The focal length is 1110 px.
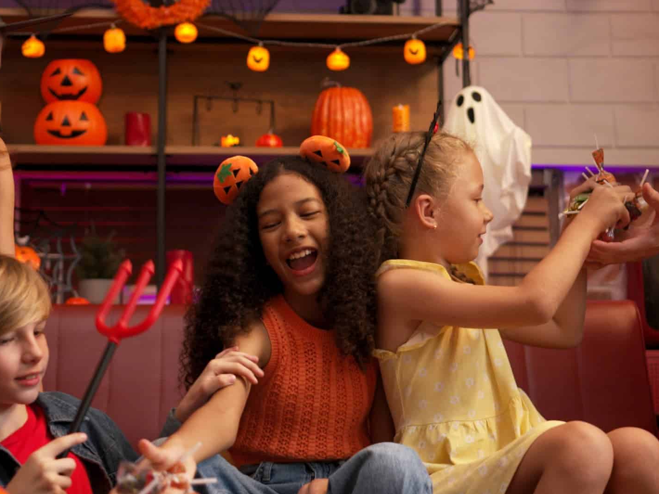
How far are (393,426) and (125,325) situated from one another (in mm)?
927

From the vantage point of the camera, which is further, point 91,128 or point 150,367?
point 91,128

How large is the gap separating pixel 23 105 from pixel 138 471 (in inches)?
143

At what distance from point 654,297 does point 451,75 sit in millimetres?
1720

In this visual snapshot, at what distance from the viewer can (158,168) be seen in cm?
416

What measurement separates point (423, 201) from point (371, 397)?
37 cm

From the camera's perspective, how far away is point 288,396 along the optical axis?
1933mm

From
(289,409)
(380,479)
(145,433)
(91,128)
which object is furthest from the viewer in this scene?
(91,128)

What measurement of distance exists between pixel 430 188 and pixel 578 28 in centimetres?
305

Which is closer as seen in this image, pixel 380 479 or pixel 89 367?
pixel 380 479

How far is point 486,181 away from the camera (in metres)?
3.98

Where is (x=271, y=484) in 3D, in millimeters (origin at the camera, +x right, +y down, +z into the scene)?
(-98, 399, 1862)

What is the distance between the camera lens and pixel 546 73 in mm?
4797

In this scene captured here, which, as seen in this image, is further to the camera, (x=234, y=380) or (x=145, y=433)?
(x=145, y=433)

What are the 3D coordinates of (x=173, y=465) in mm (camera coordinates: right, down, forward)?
(-189, 264, 1337)

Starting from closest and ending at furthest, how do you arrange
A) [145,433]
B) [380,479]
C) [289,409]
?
[380,479], [289,409], [145,433]

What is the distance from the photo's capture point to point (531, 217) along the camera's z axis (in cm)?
487

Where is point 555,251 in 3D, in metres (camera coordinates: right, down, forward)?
(0.37, 0.01, 1.85)

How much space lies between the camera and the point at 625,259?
2013 millimetres

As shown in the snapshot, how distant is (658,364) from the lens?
305 centimetres

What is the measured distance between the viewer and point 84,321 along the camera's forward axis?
263 centimetres

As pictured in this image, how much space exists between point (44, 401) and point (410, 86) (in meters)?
3.30

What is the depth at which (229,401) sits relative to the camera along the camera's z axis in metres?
1.77
